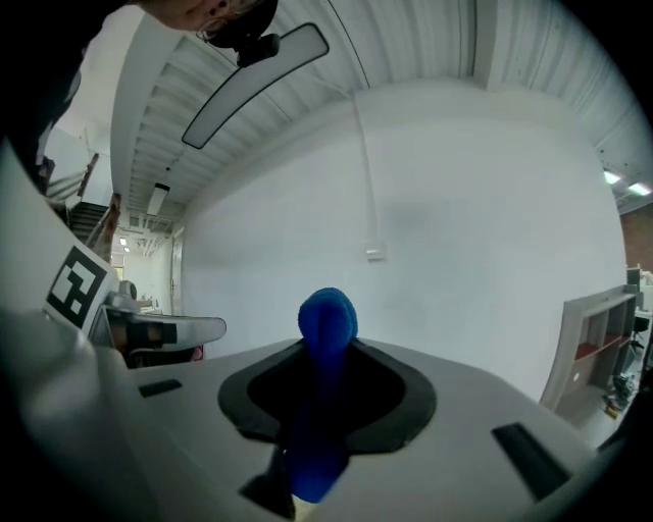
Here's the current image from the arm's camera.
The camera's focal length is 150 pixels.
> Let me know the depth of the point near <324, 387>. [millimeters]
89mm
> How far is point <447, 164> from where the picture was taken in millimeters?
562mm
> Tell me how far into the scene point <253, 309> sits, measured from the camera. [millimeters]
1051mm
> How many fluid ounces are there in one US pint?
16 fluid ounces
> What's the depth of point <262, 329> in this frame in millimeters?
994mm
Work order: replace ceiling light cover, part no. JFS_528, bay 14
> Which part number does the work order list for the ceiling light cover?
The work order lists part number JFS_528.
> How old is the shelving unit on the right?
Can't tell from the photo
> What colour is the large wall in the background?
White
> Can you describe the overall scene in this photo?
A wide fisheye view shows an indoor space with a plain wall, a ridged ceiling and hanging light fixtures. A gripper reaches over a pale surface in the foreground, and there are stairs on the left and a shelving unit on the right. Part of a person's head is visible at the top.
